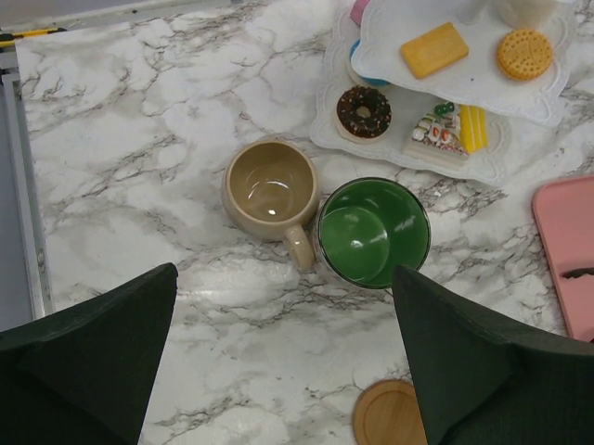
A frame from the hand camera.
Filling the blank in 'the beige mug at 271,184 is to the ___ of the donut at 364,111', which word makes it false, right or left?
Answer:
Right
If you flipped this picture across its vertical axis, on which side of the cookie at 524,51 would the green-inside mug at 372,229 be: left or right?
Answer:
Right
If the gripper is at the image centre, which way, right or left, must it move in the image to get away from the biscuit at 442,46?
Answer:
Left
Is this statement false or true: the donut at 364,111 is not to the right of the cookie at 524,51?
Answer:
True
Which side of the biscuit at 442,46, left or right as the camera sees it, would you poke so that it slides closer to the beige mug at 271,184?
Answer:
Right
